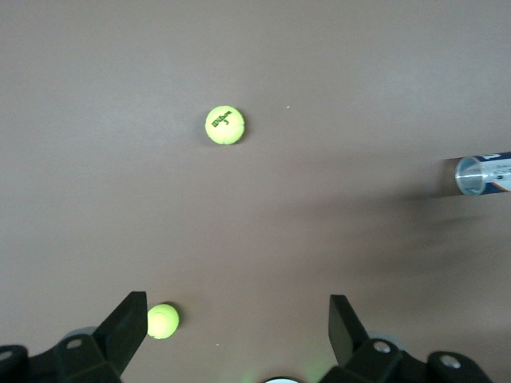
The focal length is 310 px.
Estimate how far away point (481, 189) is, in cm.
55.5
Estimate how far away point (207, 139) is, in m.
0.60
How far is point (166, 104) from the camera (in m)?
0.59
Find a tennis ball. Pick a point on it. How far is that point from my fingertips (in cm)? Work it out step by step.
Where the fingertips would meet: at (238, 311), depth ~ 16.4 cm
Tennis ball: at (224, 120), depth ~ 53.3 cm
Ahead = object depth - fingertip depth = 53.3 - 16.4 = 36.9 cm
Right of the fingertips ~ -4.7 cm
Down from the fingertips ~ -19.1 cm
Straight-line distance = sqrt(ahead**2 + right**2 + down**2) = sqrt(36.9**2 + (-4.7)**2 + (-19.1)**2) = 41.8 cm
